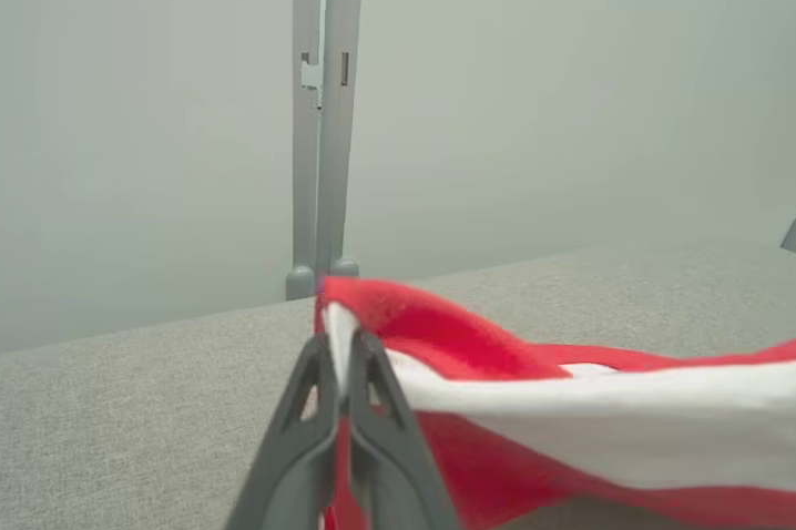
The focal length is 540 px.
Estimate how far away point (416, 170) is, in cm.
72.0
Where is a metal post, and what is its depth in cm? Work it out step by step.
Pixel: (333, 105)
Opposite edges: (293, 119), (353, 120)
Size in the image = sqrt((353 - 293)^2 + (120 - 119)^2) = 60 px
Physical size: about 7.3 cm
Depth = focal length * physical size / size in the image = 540 * 7.3 / 60 = 65.7 cm
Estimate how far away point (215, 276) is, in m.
0.69
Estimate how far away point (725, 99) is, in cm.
85.1
